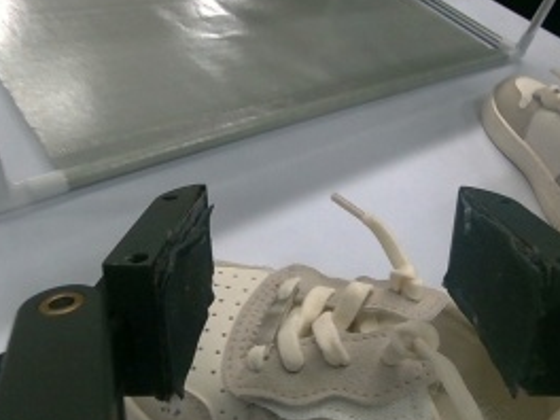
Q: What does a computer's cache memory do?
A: It keeps frequently used data close to the processor so it can be reached faster.
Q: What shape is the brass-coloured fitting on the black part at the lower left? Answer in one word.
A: Round
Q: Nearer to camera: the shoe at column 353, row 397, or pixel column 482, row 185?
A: shoe at column 353, row 397
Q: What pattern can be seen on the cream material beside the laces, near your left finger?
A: It is dotted with rows of small punched holes.
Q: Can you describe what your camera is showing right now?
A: Your two black gripper fingers are over a cream and beige lace-up shoe on a white surface, with another shoe at the right edge and a shiny grey-green sheet in a pale frame behind.
